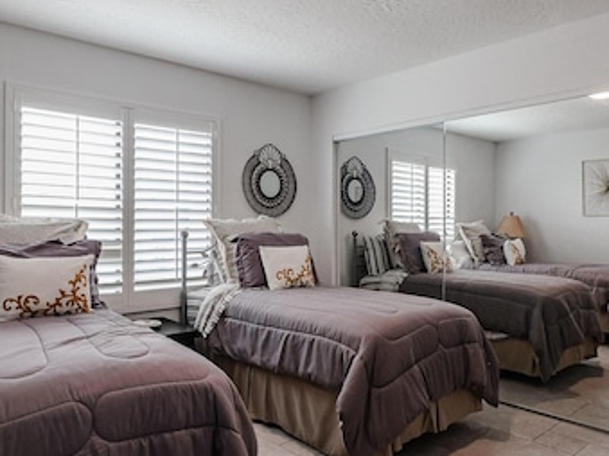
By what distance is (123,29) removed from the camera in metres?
3.26

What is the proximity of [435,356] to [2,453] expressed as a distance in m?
2.04

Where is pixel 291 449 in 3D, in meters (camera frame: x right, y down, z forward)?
(-0.07, 1.24, 2.76)

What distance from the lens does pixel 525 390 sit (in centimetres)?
351

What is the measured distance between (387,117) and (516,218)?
138 cm

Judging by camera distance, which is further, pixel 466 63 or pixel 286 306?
pixel 466 63

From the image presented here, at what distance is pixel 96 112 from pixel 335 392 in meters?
2.54

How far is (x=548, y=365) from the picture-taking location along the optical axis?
3.35 m

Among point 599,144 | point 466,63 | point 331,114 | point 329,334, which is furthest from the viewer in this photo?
point 331,114

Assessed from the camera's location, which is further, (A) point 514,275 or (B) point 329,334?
(A) point 514,275

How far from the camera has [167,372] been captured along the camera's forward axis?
5.67 ft

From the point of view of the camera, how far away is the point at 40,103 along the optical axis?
3.27 meters

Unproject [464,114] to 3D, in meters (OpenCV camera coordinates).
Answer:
(1.19, -0.85, 3.66)

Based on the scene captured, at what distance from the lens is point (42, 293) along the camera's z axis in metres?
2.46

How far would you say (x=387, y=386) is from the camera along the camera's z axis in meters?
2.41

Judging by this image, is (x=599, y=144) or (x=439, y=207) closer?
(x=599, y=144)

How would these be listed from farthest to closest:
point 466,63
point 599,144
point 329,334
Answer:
point 466,63, point 599,144, point 329,334

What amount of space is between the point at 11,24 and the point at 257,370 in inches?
108

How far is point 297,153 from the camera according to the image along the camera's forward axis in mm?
4815

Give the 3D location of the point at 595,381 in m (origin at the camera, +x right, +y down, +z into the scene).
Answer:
(1.92, 1.01, 3.26)

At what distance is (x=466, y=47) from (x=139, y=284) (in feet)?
9.80

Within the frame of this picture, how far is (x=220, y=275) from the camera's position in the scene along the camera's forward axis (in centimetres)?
381

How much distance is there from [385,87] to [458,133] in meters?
0.84
